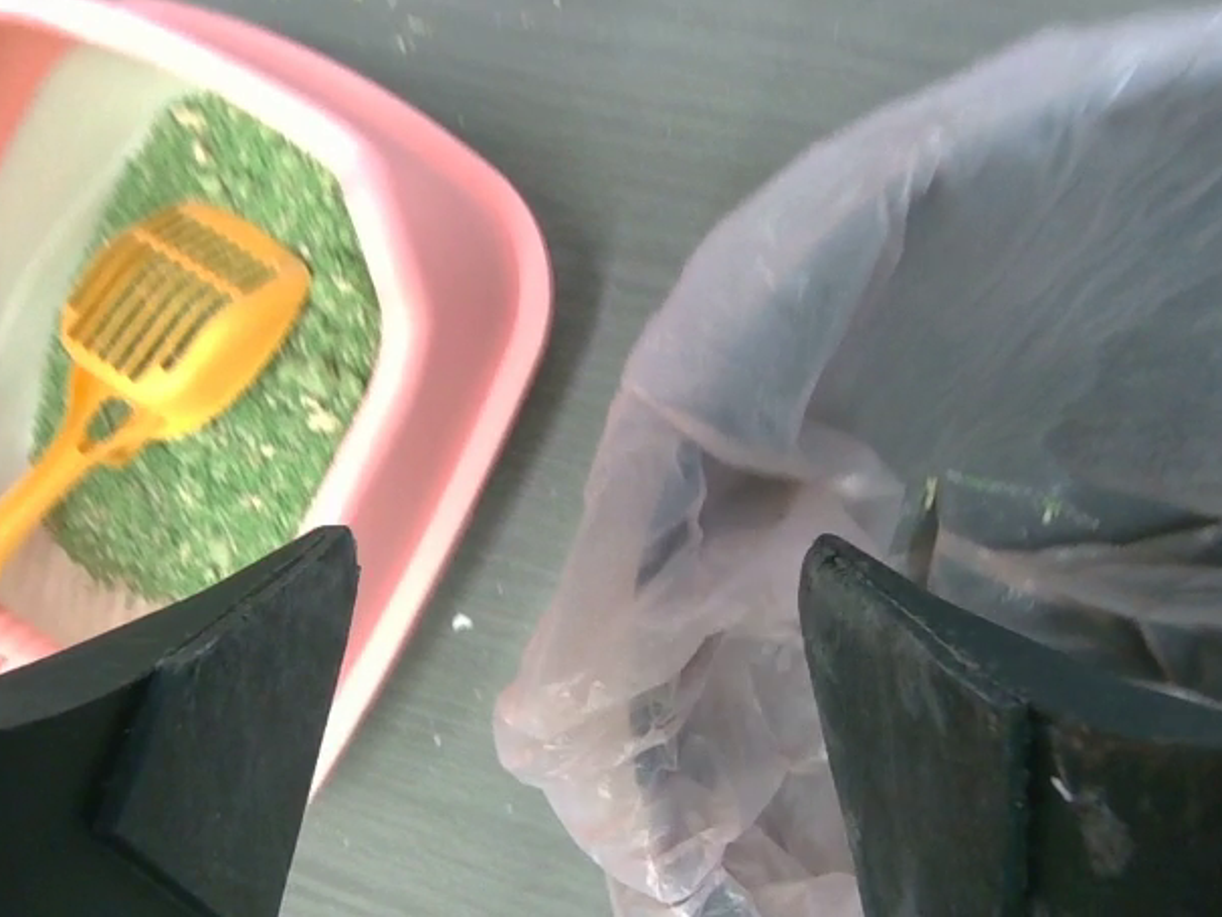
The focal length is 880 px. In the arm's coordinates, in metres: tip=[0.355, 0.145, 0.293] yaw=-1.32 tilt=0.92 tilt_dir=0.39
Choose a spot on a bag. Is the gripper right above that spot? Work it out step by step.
Bag: pixel (1067, 320)
Spot straight below the gripper: (582, 544)
Error right in the picture ≈ 0.118 m
Error up in the picture ≈ 0.055 m
Picture right, in the arm's axes = (cos(yaw), sin(yaw)) = (cos(-1.32), sin(-1.32)) = (0.248, -0.969)
Picture up, in the arm's axes = (-sin(yaw), cos(yaw)) = (0.969, 0.248)
Move = error right · picture right + error up · picture up = 0.118 · (0.248, -0.969) + 0.055 · (0.969, 0.248) = (0.083, -0.101) m
Target = tip + move = (0.355, 0.145) + (0.083, -0.101) = (0.438, 0.044) m
Length of the move = √(0.083² + (-0.101)²) = 0.131 m
Lined up (within 0.02 m)? 0.131 ≥ 0.02, so no
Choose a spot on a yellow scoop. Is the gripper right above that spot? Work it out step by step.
Yellow scoop: pixel (192, 289)
Spot straight below the gripper: (582, 544)
Error right in the picture ≈ -0.221 m
Error up in the picture ≈ 0.097 m
Picture right, in the arm's axes = (cos(yaw), sin(yaw)) = (cos(-1.32), sin(-1.32)) = (0.248, -0.969)
Picture up, in the arm's axes = (-sin(yaw), cos(yaw)) = (0.969, 0.248)
Move = error right · picture right + error up · picture up = -0.221 · (0.248, -0.969) + 0.097 · (0.969, 0.248) = (0.039, 0.238) m
Target = tip + move = (0.355, 0.145) + (0.039, 0.238) = (0.394, 0.383) m
Length of the move = √(0.039² + 0.238²) = 0.241 m
Lined up (within 0.02 m)? 0.241 ≥ 0.02, so no
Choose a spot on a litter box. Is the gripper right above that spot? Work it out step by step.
Litter box: pixel (49, 69)
Spot straight below the gripper: (582, 544)
Error right in the picture ≈ -0.268 m
Error up in the picture ≈ 0.188 m
Picture right, in the arm's axes = (cos(yaw), sin(yaw)) = (cos(-1.32), sin(-1.32)) = (0.248, -0.969)
Picture up, in the arm's axes = (-sin(yaw), cos(yaw)) = (0.969, 0.248)
Move = error right · picture right + error up · picture up = -0.268 · (0.248, -0.969) + 0.188 · (0.969, 0.248) = (0.116, 0.306) m
Target = tip + move = (0.355, 0.145) + (0.116, 0.306) = (0.471, 0.451) m
Length of the move = √(0.116² + 0.306²) = 0.327 m
Lined up (within 0.02 m)? 0.327 ≥ 0.02, so no
